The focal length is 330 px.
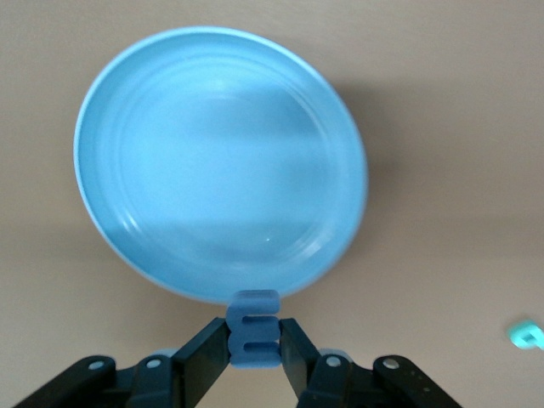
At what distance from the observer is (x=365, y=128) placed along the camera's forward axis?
227mm

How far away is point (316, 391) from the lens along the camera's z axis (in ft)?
0.30

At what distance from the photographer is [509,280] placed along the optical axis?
10.84 inches

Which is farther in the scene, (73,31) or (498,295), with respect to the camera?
(498,295)

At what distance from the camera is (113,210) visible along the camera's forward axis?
247 millimetres

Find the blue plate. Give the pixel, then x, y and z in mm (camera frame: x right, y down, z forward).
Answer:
[221, 161], at (-38, -33, 237)

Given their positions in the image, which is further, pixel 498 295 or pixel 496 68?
pixel 498 295

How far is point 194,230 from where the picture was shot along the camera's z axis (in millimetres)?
261

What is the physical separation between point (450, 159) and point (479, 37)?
0.08 meters

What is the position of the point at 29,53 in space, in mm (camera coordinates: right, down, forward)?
(-163, -102, 217)

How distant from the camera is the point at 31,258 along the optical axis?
0.29 m

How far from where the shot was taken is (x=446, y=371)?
32.5 cm

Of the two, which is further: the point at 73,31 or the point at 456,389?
the point at 456,389

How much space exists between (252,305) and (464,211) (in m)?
0.19

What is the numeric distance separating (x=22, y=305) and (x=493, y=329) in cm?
44.4

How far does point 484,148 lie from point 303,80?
13.8 centimetres

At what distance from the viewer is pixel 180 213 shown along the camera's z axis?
0.839 feet

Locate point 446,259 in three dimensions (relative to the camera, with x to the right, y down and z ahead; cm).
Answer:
(14.1, 4.3, 26.9)
